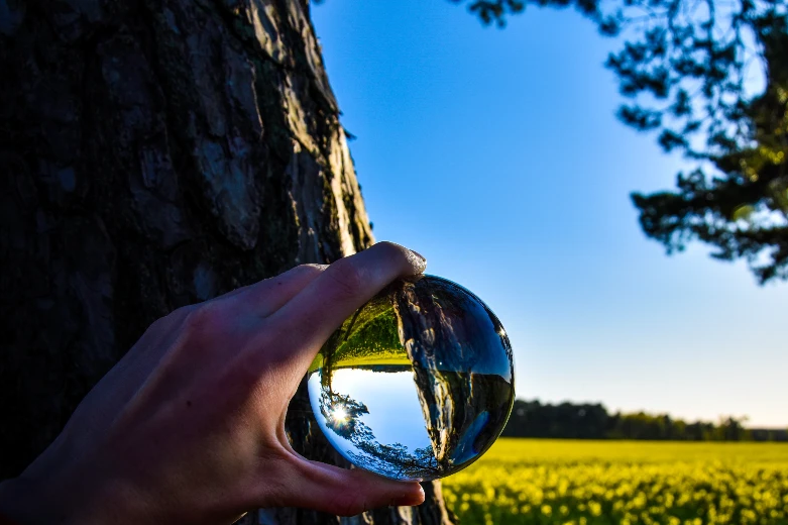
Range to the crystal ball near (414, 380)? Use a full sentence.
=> The crystal ball near (414, 380) lies at roughly 0.315 m from the camera.
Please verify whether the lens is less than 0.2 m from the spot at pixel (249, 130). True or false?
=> False
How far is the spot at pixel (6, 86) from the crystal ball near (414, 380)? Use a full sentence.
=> The Euclidean distance from the spot at pixel (6, 86) to the crystal ball near (414, 380) measures 0.233 m.
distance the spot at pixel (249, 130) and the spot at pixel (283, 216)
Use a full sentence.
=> The spot at pixel (283, 216) lies at a distance from the spot at pixel (249, 130) of about 0.043 m.
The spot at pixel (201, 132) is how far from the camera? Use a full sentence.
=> The spot at pixel (201, 132) lies at roughly 0.384 m from the camera.
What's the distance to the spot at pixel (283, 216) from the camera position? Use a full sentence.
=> Seen from the camera, the spot at pixel (283, 216) lies at a depth of 0.399 m.
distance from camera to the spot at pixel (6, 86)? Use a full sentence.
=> The camera is separated from the spot at pixel (6, 86) by 0.370 m.
